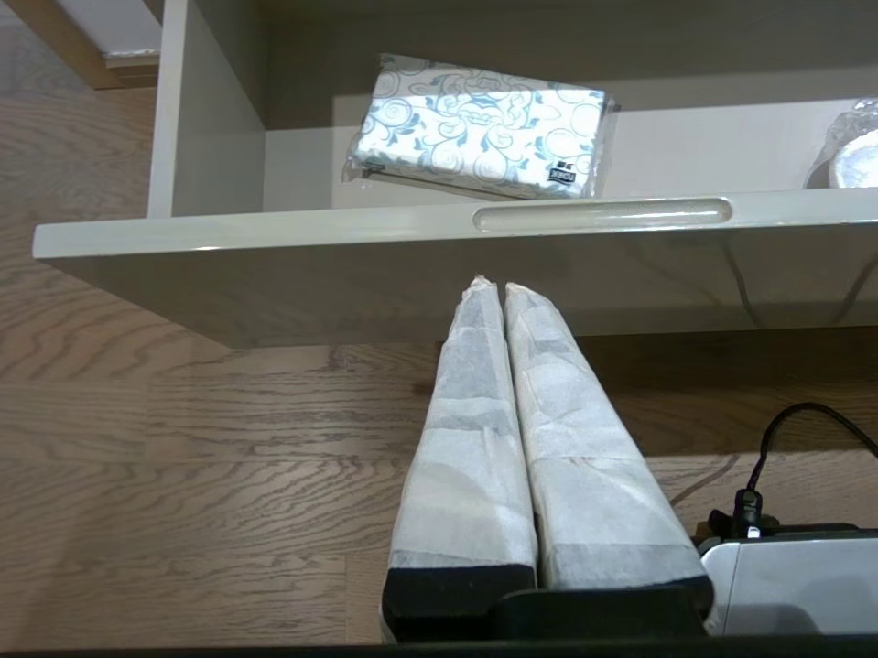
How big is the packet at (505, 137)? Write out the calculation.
Real size ≈ 19.8 cm
Edge pixels: (365, 113), (599, 154)
Apparent size = √((599 − 365)² + (154 − 113)²) = 238 px
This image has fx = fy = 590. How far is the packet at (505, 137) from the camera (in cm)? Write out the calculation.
Depth = focal length × real size / apparent size = 590 × 19.8 / 238 = 49.1 cm
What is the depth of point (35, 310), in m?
0.94
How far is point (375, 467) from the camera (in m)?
0.86
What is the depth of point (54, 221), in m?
0.97
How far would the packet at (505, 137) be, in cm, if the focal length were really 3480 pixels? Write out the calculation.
Depth = focal length × real size / apparent size = 3480 × 19.8 / 238 = 289.5 cm
